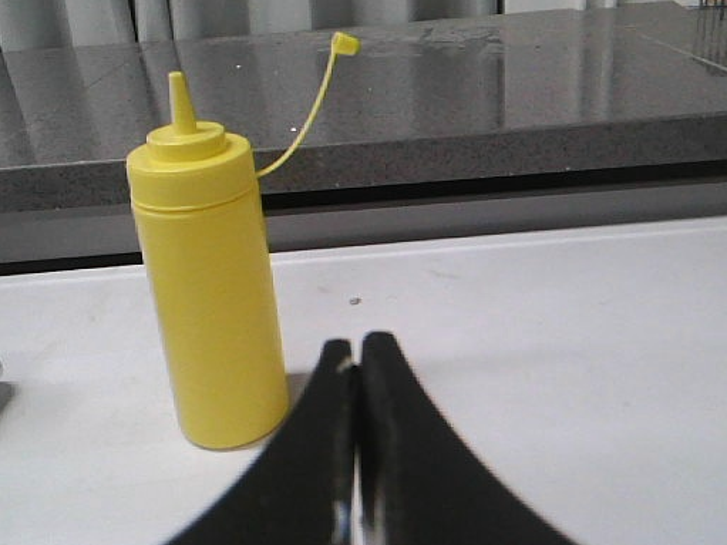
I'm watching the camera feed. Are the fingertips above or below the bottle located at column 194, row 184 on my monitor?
below
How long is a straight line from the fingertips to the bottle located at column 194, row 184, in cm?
22.4
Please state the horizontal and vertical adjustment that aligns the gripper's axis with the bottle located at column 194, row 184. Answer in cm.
left 8.0, then down 3.7
